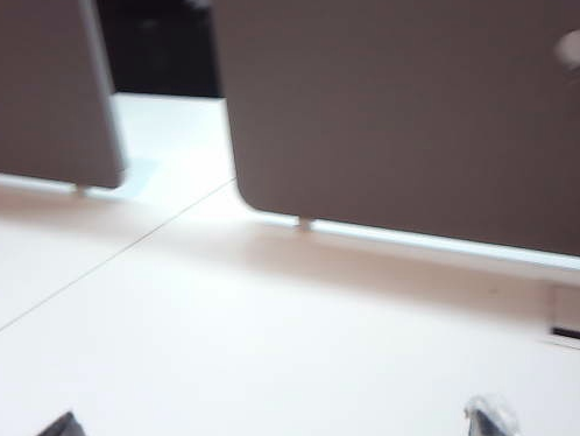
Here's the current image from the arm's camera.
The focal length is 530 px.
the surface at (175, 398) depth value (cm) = 45.8
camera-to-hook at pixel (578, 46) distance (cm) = 49.6
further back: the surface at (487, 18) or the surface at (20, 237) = surface at (20, 237)
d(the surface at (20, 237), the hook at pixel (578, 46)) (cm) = 73.3
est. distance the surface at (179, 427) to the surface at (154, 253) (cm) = 31.0
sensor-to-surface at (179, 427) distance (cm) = 42.7
